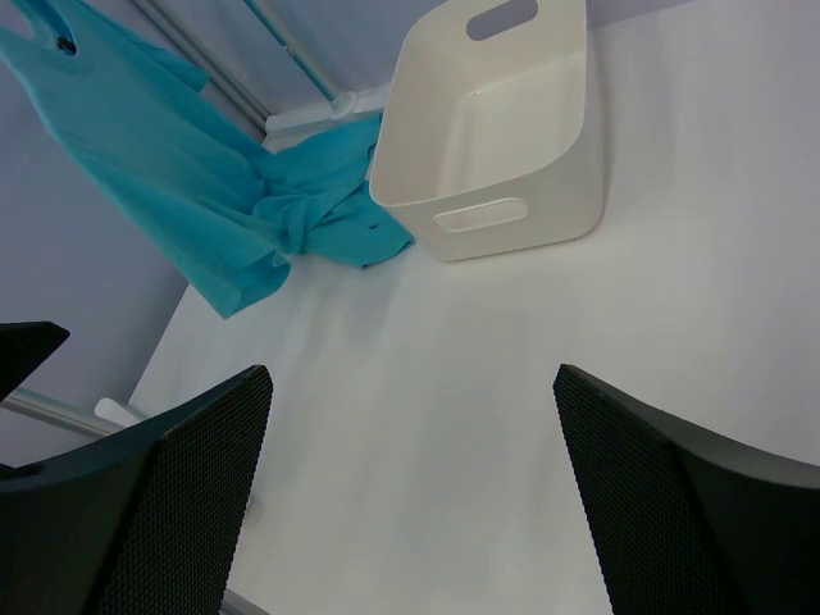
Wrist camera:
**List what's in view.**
White bin, teal cloth, white table, metal poles, black gripper fingers

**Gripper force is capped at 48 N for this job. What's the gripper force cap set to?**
48 N

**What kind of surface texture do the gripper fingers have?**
The black fingers have a fine grid-like texture on parts of their surface.

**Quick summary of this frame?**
A black gripper is over a white tabletop with an empty off-white bin and a teal cloth hanging down onto the table near it.

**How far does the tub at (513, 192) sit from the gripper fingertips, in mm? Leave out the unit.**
291

